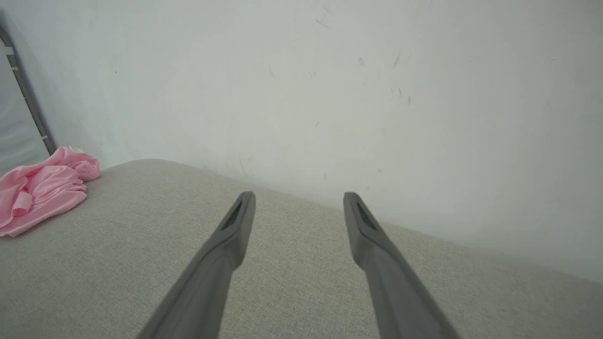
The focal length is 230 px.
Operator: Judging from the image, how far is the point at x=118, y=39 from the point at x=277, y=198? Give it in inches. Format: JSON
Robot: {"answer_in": 31.9}
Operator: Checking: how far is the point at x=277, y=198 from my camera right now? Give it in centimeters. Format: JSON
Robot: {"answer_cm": 45.6}
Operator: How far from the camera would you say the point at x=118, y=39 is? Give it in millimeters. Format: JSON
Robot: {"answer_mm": 737}
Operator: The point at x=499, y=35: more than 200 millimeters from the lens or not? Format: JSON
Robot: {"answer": true}
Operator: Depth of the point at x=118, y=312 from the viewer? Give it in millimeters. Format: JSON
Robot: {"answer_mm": 226}
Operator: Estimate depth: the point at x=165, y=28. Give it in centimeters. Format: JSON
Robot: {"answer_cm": 62.8}
